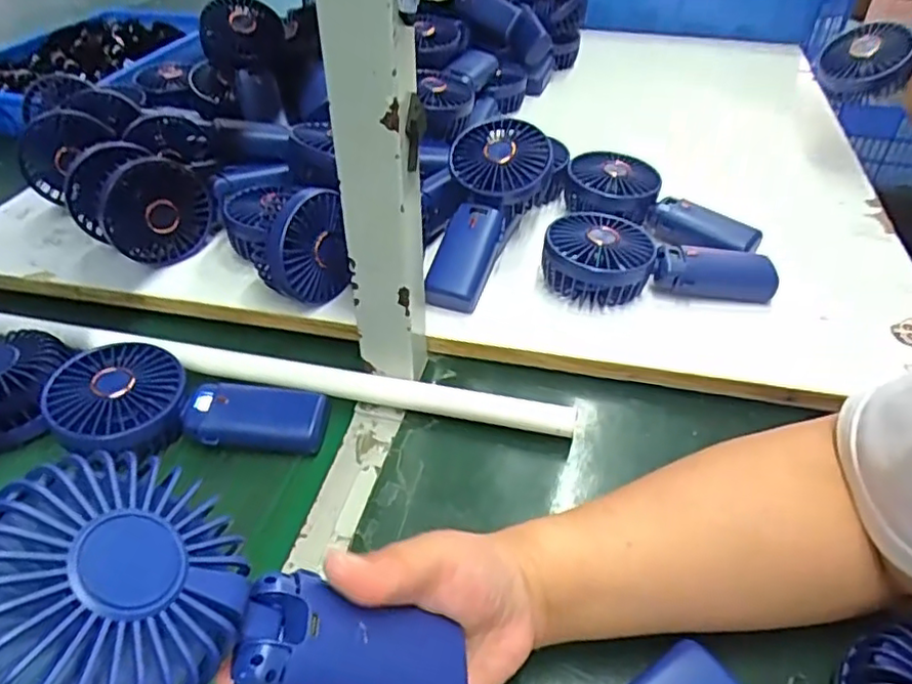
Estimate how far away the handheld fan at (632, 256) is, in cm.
54.9
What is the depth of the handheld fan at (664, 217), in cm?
61.6
